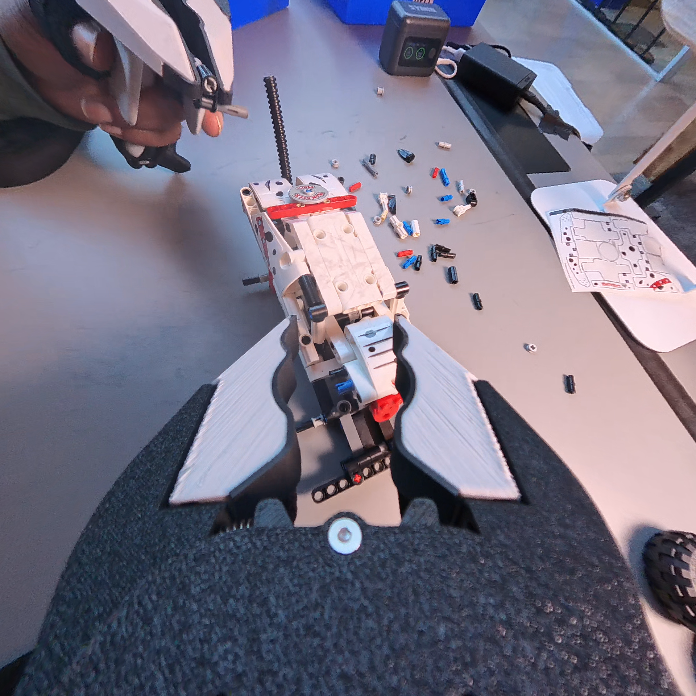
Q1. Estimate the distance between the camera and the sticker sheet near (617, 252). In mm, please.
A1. 322

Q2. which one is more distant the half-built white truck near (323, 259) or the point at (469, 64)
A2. point at (469, 64)

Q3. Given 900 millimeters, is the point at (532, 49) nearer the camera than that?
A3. No

